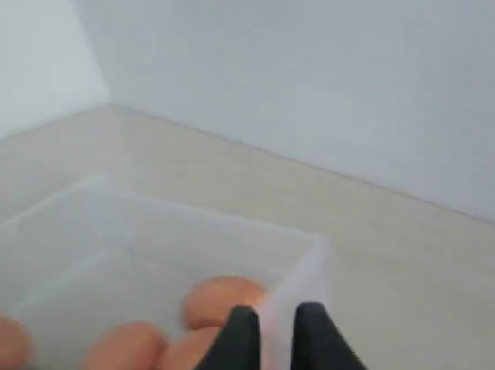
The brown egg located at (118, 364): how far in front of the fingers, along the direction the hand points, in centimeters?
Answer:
14.3 cm
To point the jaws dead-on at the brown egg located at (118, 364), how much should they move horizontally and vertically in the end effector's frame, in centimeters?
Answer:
left: 8.0 cm, then down: 11.3 cm
